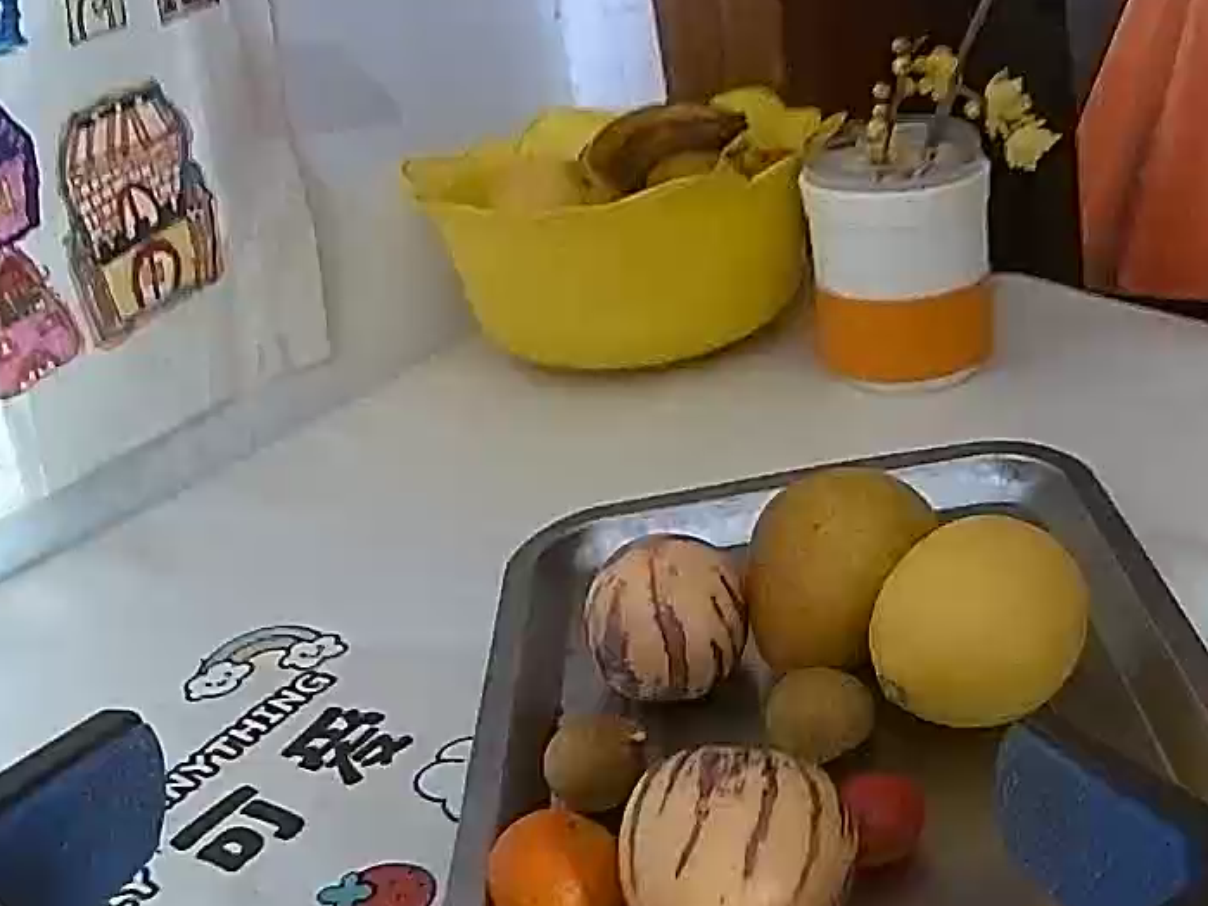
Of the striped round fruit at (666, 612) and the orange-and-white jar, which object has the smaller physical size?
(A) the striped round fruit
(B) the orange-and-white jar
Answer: A
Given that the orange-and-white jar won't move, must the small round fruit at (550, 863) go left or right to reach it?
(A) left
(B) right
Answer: B
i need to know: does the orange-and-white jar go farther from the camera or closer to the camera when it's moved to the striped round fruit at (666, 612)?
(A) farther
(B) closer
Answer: B
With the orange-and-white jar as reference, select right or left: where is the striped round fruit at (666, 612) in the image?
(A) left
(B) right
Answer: A
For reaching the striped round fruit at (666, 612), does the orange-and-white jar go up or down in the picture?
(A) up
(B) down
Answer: B
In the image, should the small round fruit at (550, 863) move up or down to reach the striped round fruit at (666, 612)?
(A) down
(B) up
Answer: B
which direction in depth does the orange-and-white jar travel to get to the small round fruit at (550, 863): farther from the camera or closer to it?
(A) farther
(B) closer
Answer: B
